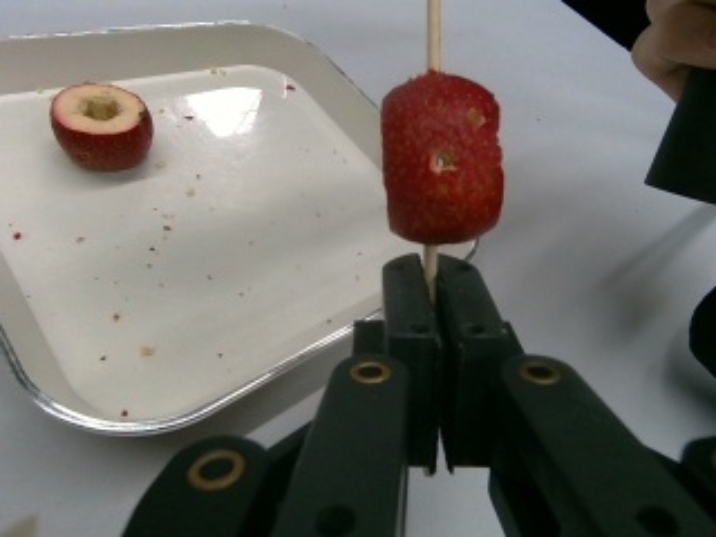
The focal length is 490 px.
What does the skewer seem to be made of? Wood or bamboo
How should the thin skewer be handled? Gently, without bending it
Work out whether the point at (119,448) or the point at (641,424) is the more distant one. the point at (641,424)
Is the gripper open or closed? The gripper is closed around the stick.
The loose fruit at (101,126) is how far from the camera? 15.3 cm
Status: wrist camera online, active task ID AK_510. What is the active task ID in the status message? AK_510
